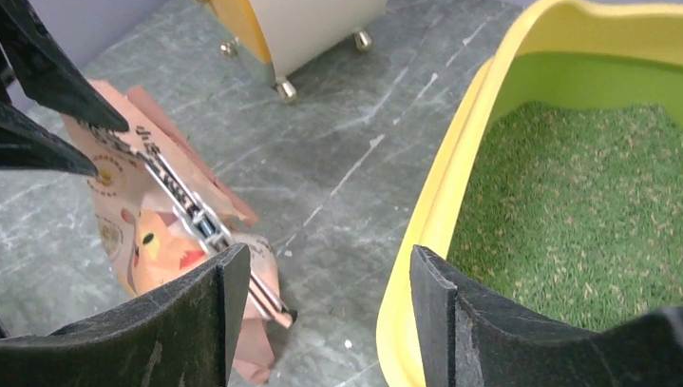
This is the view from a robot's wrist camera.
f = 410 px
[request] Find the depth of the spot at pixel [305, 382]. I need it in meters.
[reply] 0.360
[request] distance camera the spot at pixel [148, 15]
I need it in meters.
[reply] 0.719
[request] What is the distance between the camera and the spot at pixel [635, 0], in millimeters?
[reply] 462
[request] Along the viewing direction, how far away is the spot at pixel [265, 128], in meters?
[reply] 0.527
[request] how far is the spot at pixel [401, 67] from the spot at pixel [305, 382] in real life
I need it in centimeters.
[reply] 39.1
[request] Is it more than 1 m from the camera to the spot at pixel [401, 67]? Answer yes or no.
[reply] no
